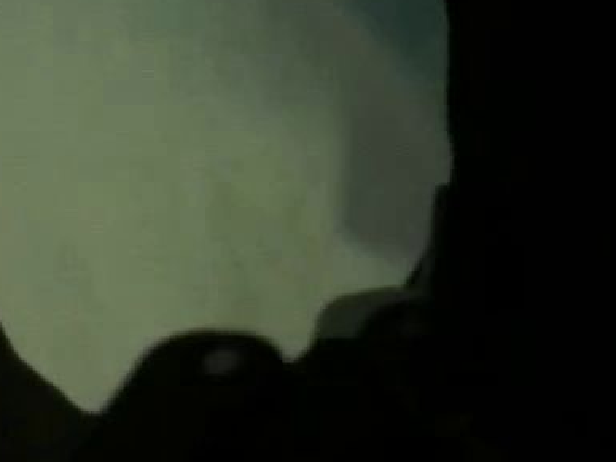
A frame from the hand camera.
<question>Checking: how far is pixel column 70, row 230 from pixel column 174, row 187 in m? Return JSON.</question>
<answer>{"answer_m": 0.027}</answer>
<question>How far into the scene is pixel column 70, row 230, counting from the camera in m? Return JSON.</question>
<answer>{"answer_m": 0.211}</answer>
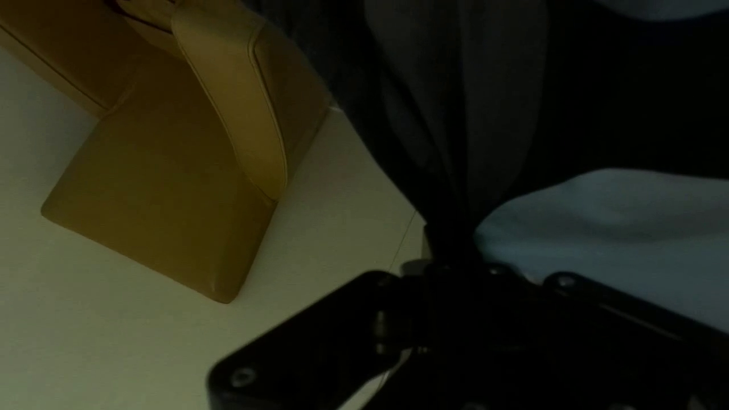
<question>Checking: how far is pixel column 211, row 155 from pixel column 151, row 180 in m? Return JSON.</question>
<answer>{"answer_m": 0.172}</answer>
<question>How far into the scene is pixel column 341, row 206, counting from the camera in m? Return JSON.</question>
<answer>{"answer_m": 1.224}</answer>
